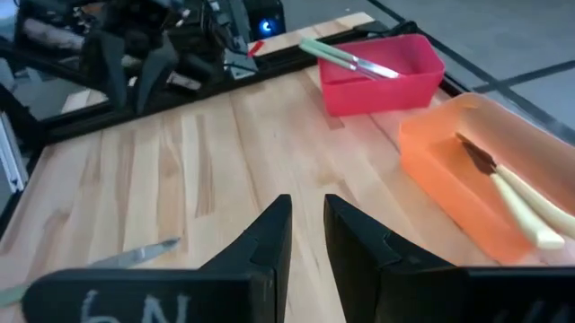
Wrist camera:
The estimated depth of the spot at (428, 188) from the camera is 351 mm.
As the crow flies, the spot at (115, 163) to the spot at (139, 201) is 116 mm.
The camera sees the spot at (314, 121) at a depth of 489 mm.
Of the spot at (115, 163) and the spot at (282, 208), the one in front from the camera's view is the spot at (282, 208).
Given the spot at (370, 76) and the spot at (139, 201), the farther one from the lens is the spot at (370, 76).
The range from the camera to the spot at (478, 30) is 2183 mm.
